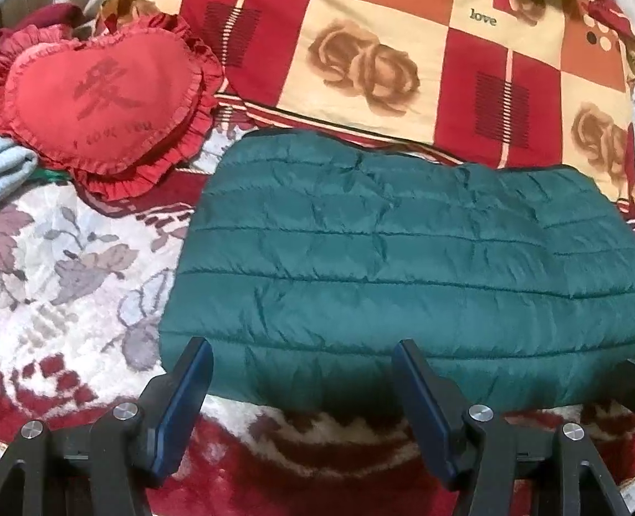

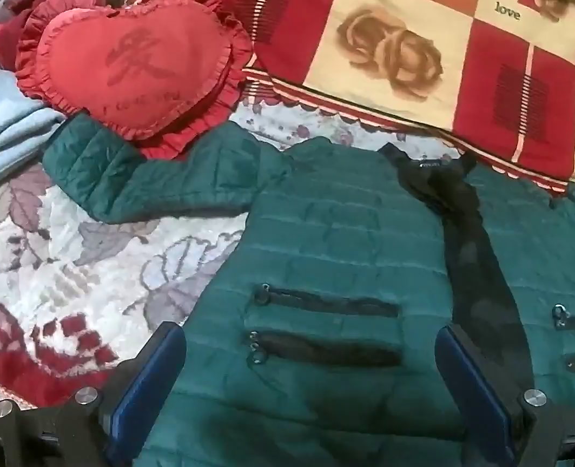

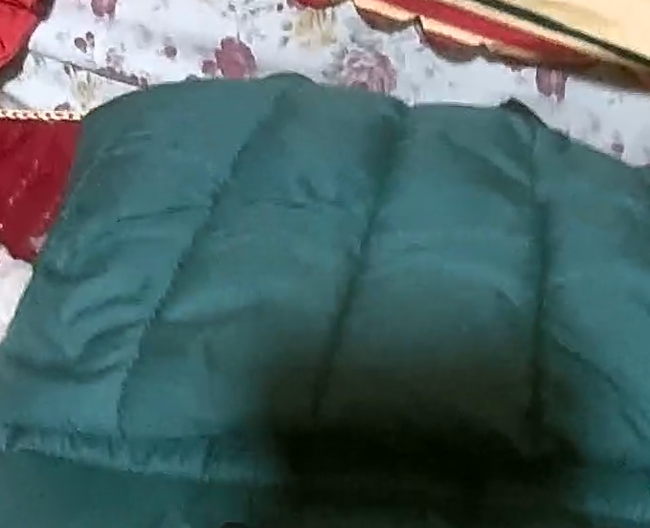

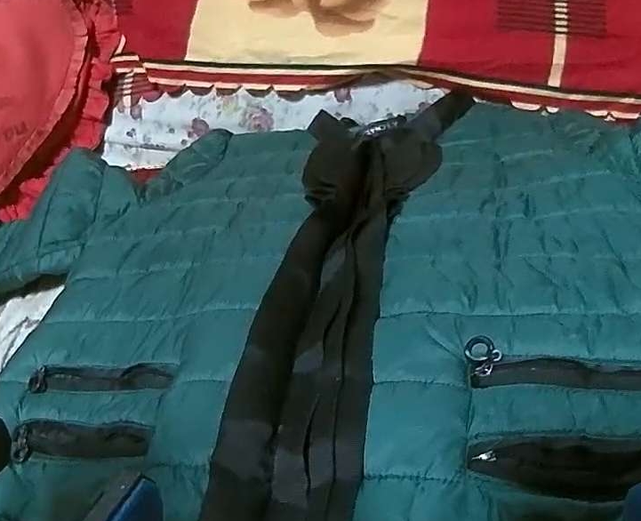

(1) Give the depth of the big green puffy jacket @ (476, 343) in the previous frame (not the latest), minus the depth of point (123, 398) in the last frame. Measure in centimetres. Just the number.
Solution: -15.0
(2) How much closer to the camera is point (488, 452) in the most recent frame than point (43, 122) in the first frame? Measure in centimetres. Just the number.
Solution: 17.4
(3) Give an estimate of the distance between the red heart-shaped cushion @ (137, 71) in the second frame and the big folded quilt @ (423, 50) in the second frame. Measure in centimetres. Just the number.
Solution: 50.1
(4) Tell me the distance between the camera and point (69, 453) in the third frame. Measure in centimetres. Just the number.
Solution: 12.4
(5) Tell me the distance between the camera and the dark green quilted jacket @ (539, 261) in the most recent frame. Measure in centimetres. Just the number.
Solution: 28.9
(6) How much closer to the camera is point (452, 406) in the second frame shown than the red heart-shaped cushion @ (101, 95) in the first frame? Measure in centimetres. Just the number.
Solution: 26.0
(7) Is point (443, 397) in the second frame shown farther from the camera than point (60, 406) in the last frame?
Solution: no
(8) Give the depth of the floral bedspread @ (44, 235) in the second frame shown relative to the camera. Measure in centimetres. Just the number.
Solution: 36.3
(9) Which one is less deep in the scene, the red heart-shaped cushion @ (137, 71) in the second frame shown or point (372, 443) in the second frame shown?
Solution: point (372, 443) in the second frame shown
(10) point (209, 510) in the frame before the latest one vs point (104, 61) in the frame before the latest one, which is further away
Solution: point (104, 61) in the frame before the latest one
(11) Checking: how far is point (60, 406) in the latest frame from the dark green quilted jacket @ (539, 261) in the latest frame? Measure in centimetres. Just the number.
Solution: 29.0
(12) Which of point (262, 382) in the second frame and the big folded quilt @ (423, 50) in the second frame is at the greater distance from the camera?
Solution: big folded quilt @ (423, 50) in the second frame
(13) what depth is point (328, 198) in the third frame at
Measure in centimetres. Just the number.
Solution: 17.0
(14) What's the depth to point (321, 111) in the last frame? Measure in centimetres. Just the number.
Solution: 56.5
